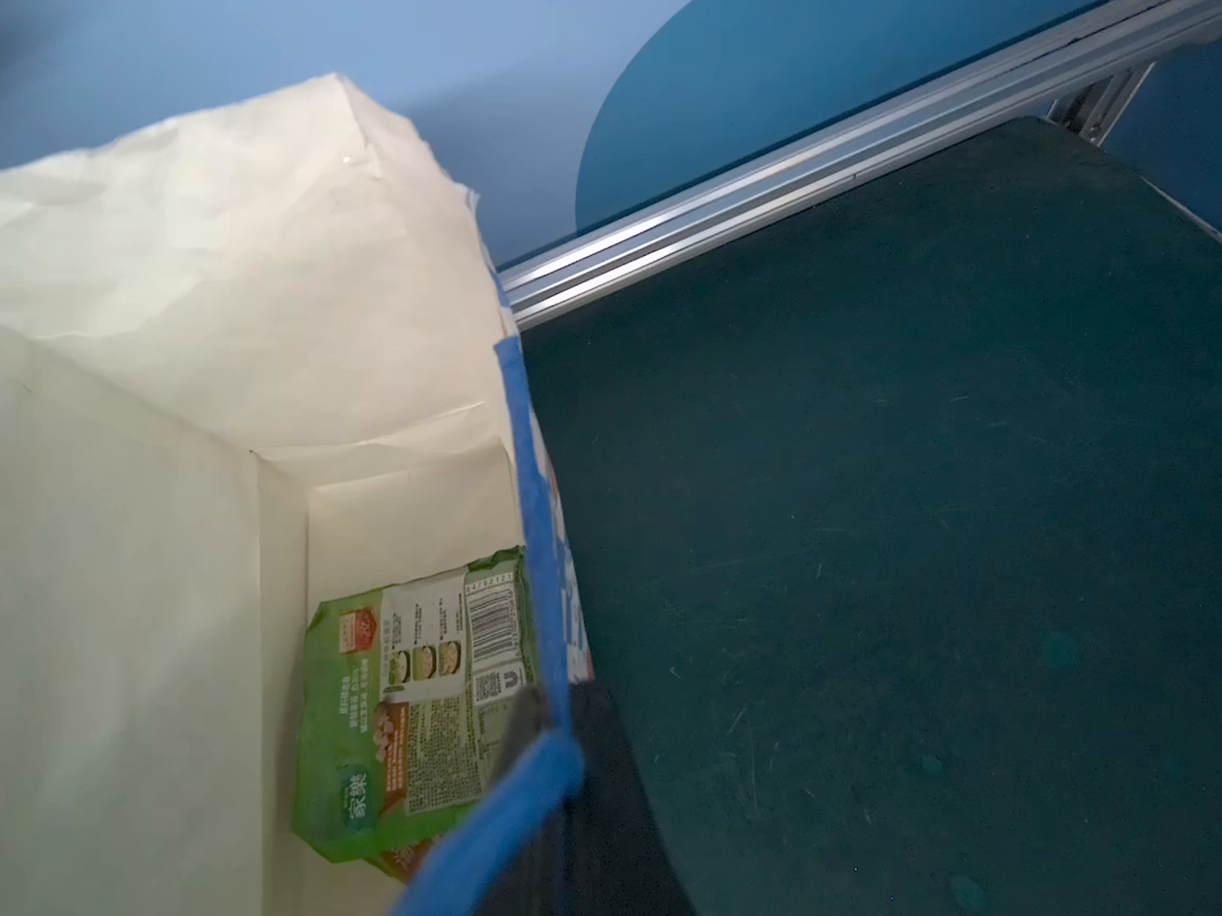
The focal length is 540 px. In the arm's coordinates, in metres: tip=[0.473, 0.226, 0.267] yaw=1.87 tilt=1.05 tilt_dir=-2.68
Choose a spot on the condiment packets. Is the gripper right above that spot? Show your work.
Condiment packets: pixel (410, 694)
Going straight down, the gripper lands at: (664, 769)
Offset right in the image ~ -0.113 m
Offset up in the image ~ 0.028 m
Image right, in the arm's axes = (cos(yaw), sin(yaw)) = (cos(1.87), sin(1.87)) = (-0.295, 0.956)
Image up, in the arm's axes = (-sin(yaw), cos(yaw)) = (-0.956, -0.295)
Move = offset right * image right + offset up * image up = -0.113 * (-0.295, 0.956) + 0.028 * (-0.956, -0.295) = (0.007, -0.116) m
Goal = tip + move = (0.473, 0.226) + (0.007, -0.116) = (0.480, 0.110) m
Distance to move = sqrt(0.007**2 + (-0.116)**2) = 0.116 m
Lined up (within 0.02 m)? 0.116 >= 0.02, so no
